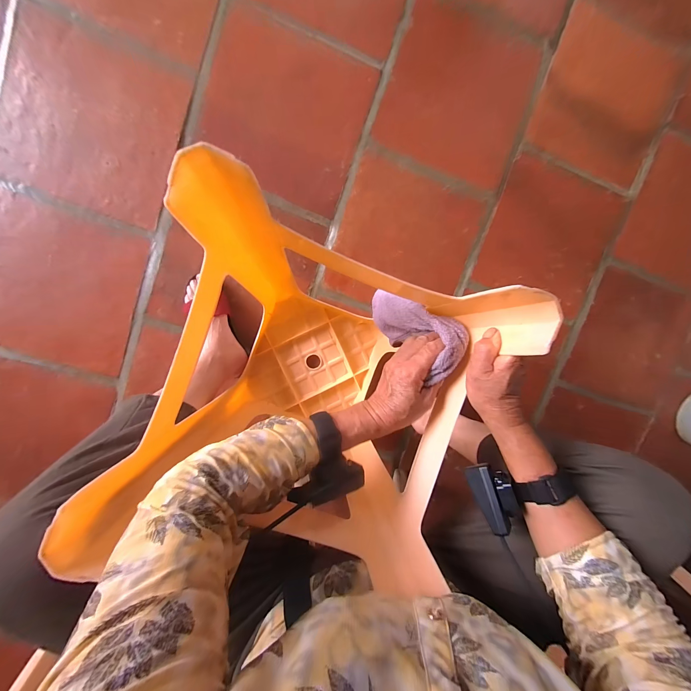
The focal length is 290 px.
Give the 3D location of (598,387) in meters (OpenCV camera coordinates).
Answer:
(0.723, 0.119, 0.828)

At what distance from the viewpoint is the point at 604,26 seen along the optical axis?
0.641 meters

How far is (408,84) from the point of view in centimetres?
63.8

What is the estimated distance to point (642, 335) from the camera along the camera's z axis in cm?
77.8

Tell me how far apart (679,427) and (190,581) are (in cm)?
130.0

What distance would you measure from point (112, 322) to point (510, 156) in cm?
97.5

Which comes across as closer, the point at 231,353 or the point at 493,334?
the point at 493,334

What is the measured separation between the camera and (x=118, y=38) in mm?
563

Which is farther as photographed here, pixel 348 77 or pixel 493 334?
pixel 348 77

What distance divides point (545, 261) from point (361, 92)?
566mm

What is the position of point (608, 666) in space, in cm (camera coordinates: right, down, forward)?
(22.1, 27.0, 24.4)

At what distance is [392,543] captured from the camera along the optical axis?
1.233ft

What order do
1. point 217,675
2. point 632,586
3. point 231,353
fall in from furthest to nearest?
1. point 231,353
2. point 632,586
3. point 217,675

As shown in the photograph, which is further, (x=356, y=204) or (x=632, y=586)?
(x=356, y=204)

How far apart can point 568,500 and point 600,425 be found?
773mm

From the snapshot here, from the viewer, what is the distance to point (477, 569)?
0.353 metres

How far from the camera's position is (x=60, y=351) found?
0.644m

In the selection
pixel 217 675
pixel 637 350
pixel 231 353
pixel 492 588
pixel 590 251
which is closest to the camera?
pixel 217 675

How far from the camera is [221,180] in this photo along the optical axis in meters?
0.255

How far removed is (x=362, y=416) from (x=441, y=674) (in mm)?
215

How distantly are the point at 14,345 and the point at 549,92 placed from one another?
130.3cm

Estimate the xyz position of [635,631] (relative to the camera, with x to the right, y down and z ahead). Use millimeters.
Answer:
(246, 242, 246)

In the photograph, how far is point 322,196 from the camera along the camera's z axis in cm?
65.3
